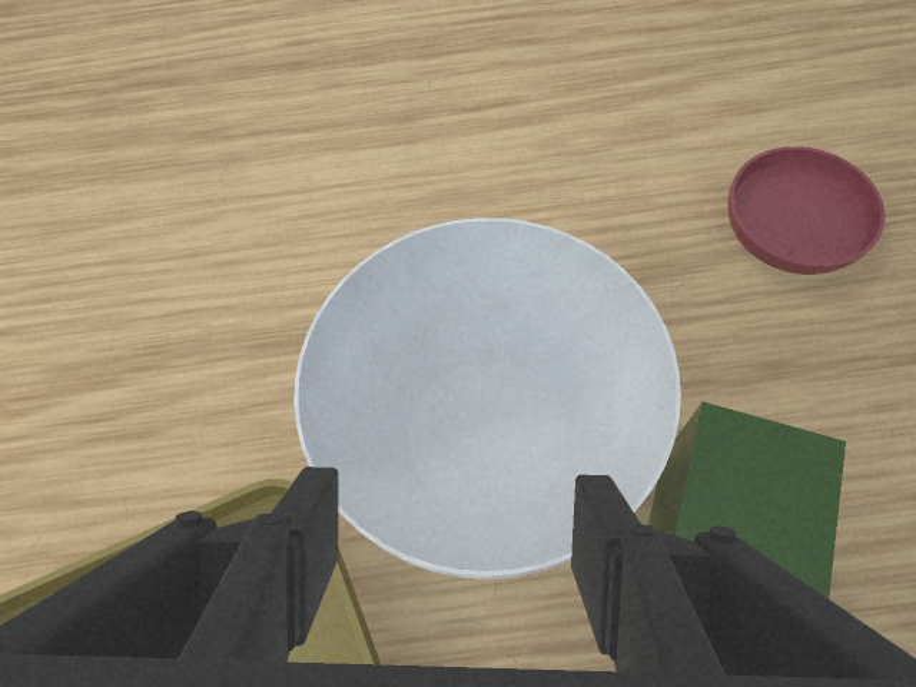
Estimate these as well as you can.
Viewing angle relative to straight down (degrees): 26
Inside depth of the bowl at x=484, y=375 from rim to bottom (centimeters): 6.7
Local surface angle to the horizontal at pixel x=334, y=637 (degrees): 0
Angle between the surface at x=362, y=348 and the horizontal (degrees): 65
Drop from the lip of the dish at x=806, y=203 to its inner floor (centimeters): 1.0
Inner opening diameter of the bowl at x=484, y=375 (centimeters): 13.7
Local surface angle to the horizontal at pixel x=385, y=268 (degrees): 85
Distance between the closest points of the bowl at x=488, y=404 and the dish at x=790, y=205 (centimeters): 10.5
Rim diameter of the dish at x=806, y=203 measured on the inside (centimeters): 7.1
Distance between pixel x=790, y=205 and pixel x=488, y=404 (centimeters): 19.6
